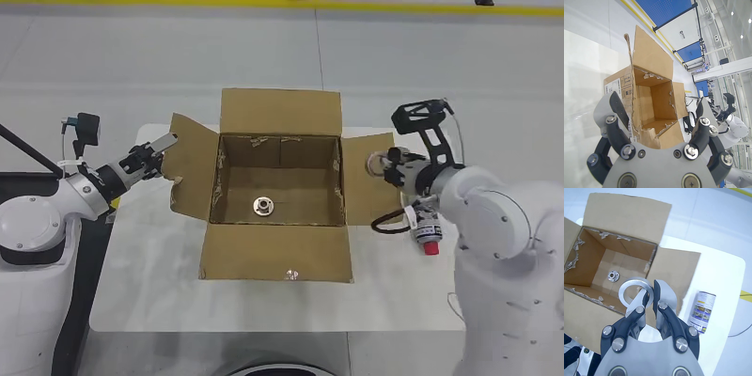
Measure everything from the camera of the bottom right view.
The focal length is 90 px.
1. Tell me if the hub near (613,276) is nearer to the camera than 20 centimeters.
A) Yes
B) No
B) No
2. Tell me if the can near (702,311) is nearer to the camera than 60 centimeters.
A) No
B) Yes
B) Yes
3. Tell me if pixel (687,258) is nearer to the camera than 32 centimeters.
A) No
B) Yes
B) Yes
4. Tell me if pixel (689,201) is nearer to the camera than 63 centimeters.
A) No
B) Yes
A) No
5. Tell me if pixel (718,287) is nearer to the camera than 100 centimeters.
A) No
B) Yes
B) Yes
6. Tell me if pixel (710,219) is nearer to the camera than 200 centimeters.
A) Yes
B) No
A) Yes
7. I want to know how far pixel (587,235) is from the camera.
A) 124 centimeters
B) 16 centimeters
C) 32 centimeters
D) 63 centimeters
C) 32 centimeters
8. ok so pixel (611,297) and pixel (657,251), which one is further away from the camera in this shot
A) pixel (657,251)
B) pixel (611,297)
B) pixel (611,297)
